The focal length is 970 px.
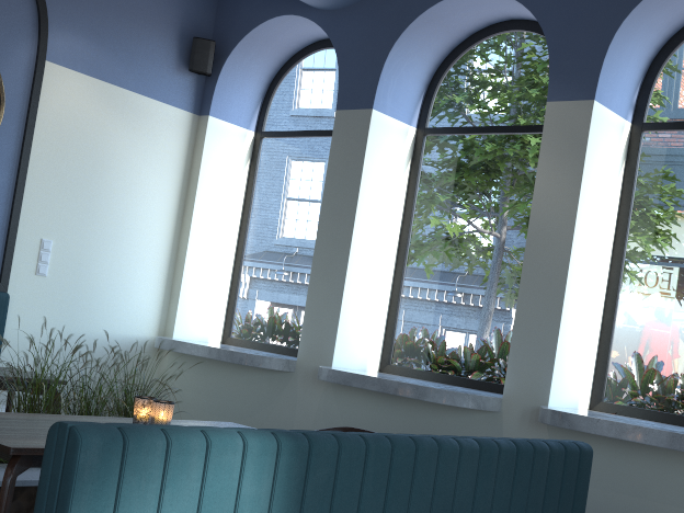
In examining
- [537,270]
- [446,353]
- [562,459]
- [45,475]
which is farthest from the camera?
[446,353]

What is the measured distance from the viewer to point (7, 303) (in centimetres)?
634

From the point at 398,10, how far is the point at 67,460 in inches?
193

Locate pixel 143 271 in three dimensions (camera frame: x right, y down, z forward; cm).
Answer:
(-144, 11, 719)

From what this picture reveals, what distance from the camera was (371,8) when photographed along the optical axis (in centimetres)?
649

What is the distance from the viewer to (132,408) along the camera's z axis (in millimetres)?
4729

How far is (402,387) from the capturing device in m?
5.42

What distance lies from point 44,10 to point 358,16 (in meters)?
2.02

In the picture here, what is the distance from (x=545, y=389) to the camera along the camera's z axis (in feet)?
16.9

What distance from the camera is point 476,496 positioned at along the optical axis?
295 cm

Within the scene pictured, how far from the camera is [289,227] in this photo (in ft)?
24.2

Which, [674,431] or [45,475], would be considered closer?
[45,475]

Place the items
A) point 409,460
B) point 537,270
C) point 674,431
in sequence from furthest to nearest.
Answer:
point 537,270 > point 674,431 > point 409,460

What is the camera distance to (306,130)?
740cm

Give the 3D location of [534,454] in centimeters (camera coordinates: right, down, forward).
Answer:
(65, 67, 321)

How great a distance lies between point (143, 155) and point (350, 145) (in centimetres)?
165

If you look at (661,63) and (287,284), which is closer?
(661,63)

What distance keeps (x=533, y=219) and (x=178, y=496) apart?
366 cm

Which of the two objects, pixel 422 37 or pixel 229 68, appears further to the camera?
pixel 229 68

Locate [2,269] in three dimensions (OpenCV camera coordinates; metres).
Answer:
(-2.16, 0.09, 6.37)

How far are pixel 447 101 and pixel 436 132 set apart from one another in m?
0.22

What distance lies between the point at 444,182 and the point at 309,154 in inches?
51.4

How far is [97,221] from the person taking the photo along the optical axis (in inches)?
271
